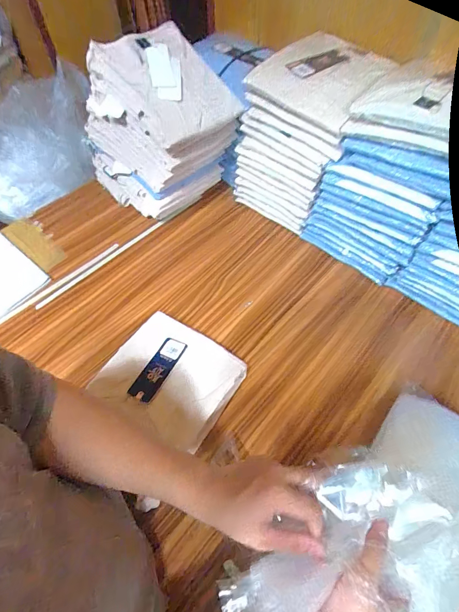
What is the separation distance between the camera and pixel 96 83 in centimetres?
63.2

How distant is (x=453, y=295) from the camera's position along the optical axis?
0.573 meters

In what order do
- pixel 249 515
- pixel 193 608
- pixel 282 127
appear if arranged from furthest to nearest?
pixel 282 127 → pixel 193 608 → pixel 249 515

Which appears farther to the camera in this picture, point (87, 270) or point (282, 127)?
point (87, 270)

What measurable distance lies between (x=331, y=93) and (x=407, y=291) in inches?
15.27

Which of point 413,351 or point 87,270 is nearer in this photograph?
point 413,351

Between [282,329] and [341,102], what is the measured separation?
0.403 m

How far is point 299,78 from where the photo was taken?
22.16 inches

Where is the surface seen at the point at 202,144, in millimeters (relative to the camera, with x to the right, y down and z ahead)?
(-55, -330, 658)

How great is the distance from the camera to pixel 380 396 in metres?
0.538

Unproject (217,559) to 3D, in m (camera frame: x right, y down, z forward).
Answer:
(-0.016, 0.338, 0.428)

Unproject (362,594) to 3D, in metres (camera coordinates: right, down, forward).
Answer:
(0.120, 0.260, 0.289)

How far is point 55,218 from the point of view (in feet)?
2.707

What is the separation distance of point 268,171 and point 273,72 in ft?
0.593

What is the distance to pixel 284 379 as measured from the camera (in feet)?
1.848

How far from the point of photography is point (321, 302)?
25.72 inches

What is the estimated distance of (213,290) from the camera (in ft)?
2.226

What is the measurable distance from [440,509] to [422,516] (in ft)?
0.071

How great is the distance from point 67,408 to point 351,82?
0.671 m

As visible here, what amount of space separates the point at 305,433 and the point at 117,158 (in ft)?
2.276

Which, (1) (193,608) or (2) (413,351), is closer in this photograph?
(1) (193,608)

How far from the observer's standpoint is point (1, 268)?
0.839m

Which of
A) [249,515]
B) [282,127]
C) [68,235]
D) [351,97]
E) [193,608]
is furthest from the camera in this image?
[68,235]
